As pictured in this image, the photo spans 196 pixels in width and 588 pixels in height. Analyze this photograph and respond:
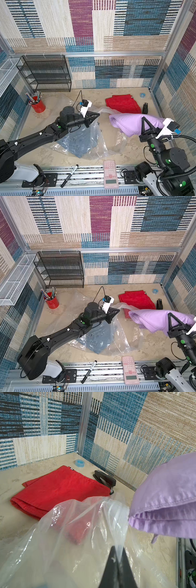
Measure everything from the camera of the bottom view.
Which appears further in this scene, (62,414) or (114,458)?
(114,458)

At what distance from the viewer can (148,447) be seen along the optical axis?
0.54 m

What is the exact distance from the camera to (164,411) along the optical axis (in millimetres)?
441

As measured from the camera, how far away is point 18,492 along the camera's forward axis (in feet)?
1.50

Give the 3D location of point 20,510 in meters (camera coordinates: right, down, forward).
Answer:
(-0.235, 0.060, 0.407)

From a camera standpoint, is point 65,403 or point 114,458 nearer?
point 65,403

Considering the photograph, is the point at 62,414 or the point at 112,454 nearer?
the point at 62,414

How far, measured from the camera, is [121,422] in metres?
0.58

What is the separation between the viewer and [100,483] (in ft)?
1.80

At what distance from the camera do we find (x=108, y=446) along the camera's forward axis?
0.69 meters

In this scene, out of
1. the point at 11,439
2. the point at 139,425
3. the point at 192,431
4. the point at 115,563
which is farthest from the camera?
the point at 139,425

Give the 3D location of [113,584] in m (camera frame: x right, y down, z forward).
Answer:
(0.009, 0.047, 0.062)

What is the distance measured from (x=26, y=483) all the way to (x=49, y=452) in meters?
0.24

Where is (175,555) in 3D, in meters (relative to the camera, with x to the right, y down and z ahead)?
(0.290, 0.232, 0.386)

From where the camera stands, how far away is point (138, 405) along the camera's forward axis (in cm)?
50.0

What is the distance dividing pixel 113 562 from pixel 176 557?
458 mm

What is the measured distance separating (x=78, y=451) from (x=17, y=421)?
1.240 ft

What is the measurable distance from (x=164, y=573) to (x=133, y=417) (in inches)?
24.57

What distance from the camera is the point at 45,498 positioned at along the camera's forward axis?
430 mm

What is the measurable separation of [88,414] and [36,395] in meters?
0.29

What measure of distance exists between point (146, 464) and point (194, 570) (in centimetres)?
45.9

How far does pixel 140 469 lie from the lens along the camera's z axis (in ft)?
2.01

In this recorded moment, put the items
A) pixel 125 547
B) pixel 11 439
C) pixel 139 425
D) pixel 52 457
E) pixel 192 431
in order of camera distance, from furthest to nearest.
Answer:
pixel 52 457
pixel 139 425
pixel 11 439
pixel 192 431
pixel 125 547
